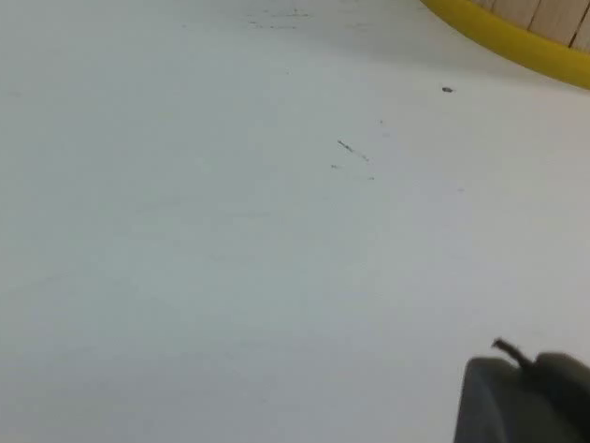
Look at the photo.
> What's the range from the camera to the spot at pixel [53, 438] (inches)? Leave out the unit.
8.7
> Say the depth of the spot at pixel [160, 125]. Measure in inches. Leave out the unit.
12.4
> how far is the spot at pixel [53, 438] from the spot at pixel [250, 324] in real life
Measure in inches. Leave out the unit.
2.7
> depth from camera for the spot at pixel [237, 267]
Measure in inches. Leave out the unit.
10.7
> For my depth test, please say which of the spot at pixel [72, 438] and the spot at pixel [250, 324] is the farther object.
spot at pixel [250, 324]
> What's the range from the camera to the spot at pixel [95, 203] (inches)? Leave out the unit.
11.1
